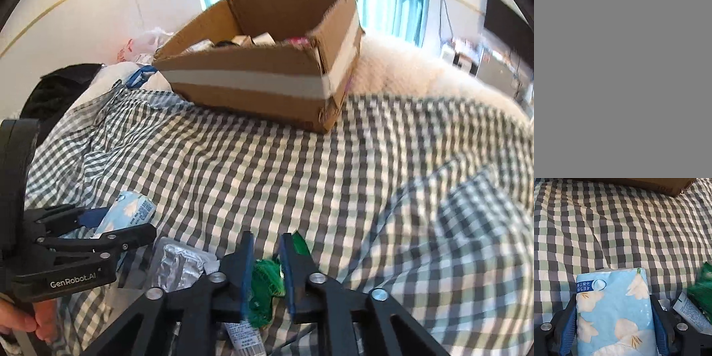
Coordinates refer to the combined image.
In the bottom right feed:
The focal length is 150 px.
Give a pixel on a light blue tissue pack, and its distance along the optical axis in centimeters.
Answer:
(614, 324), 8.9 centimeters

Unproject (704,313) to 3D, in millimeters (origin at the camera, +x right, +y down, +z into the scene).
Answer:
(104, 60, 167)

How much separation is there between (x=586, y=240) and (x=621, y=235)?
1.84 inches

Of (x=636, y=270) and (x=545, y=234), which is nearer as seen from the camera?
(x=636, y=270)

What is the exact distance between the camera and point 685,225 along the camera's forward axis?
225 millimetres

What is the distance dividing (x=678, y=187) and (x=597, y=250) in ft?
0.597

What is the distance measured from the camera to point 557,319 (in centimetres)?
8.4

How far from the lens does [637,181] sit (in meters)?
0.223

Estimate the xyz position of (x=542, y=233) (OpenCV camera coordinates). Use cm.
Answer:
(-8.1, -3.3, 13.4)

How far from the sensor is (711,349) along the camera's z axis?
0.065 meters

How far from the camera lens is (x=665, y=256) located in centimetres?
18.9

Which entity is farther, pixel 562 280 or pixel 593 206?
pixel 593 206

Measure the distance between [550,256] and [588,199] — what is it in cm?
12.4

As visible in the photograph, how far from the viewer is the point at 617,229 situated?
187 millimetres

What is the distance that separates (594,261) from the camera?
0.511ft

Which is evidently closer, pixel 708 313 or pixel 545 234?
pixel 545 234

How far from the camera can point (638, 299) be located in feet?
0.314
